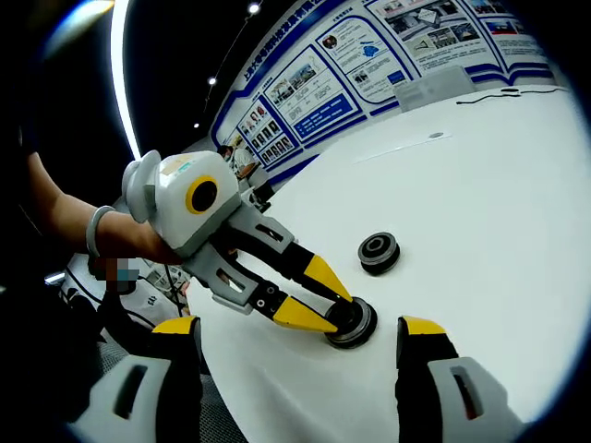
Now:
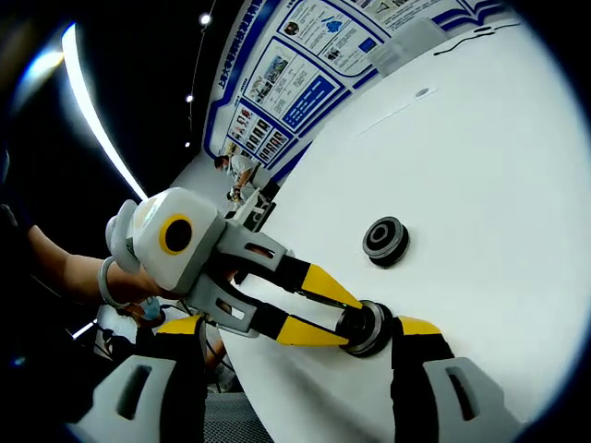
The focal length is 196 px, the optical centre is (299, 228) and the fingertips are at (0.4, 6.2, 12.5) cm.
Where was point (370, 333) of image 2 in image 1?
[356, 327]
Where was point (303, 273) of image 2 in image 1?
[307, 261]
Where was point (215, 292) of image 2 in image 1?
[218, 262]
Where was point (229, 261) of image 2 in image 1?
[236, 237]
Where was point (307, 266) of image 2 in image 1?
[311, 255]
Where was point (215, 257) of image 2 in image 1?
[223, 230]
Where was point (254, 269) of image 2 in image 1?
[259, 250]
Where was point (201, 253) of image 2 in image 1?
[213, 223]
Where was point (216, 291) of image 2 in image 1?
[219, 261]
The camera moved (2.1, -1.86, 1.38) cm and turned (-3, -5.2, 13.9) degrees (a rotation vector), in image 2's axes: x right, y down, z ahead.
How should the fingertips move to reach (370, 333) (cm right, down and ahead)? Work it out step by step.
Match in image 1: (356, 327)
Lens distortion: too large to triangulate
Estimated depth ≈ 10.9 cm
Right of the camera ≈ 4.7 cm
Down from the camera ≈ 6.9 cm
From the fingertips = (right, down, depth) − fingertips = (4.7, 6.9, 10.9) − (0.4, 6.2, 12.5) = (4.3, 0.7, -1.6) cm
Between the fingers? maybe
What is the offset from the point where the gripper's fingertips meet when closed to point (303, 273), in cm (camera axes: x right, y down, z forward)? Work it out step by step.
Match in image 1: (307, 261)
Lens distortion: small
Corrected for the turn = (307, 261) rotated by (3, 5.2, -13.9) degrees = (331, 246)
Shift in x = 331 − 303 = 28 px
Pixels from centre = 331 − 299 = 32 px
Depth = (focal length × move right − pixels from centre × move ahead) / shift = (196 × 2.1 − 32 × 1.38) / 28 = (411.6 − 44.16) / 28 = 367.44 / 28 = 13.1 cm
Right of the camera = (x − centre x) × depth / focal length = (303 − 299) × 13.1 / 196 = 0.3 cm
Down from the camera = (y − centre y) × depth / focal length = (273 − 228) × 13.1 / 196 = 3.0 cm
From the fingertips = (right, down, depth) − fingertips = (0.3, 3.0, 13.1) − (0.4, 6.2, 12.5) = (-0.1, -3.2, 0.6) cm
Between the fingers? no
